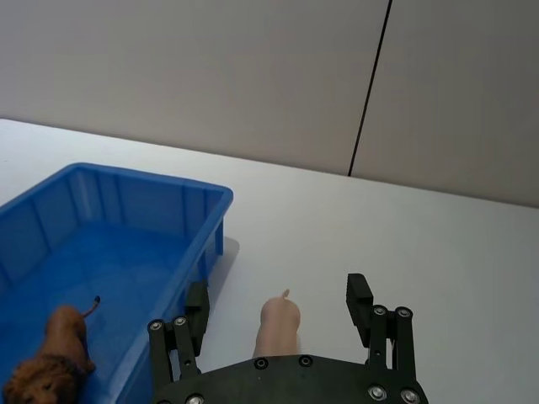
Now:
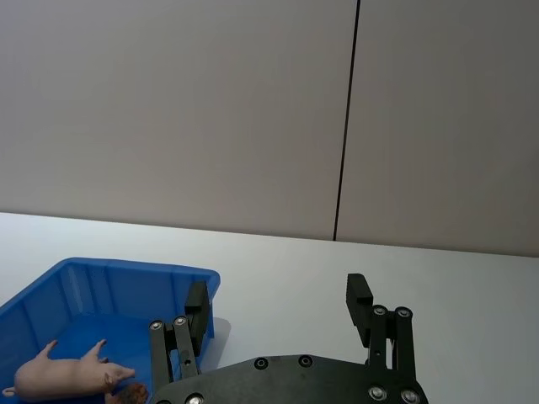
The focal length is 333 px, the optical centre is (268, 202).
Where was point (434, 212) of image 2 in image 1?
[458, 156]
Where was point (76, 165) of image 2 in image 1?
[84, 72]
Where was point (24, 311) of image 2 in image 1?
[34, 209]
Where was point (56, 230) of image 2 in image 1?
[63, 139]
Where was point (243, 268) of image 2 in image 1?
[254, 193]
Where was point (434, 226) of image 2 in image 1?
[456, 171]
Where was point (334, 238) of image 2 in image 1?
[350, 173]
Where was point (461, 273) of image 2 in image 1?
[477, 220]
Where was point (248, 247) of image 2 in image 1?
[260, 175]
